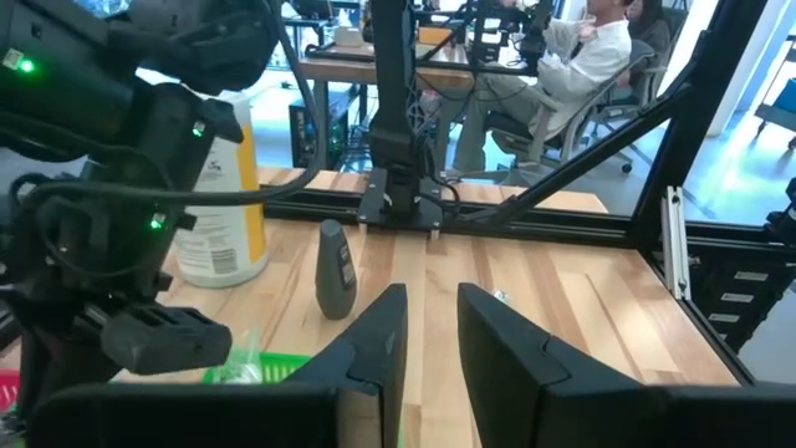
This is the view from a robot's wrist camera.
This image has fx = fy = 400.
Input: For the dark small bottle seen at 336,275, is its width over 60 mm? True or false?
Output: False.
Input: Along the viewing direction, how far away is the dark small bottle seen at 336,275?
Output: 41.1 cm.
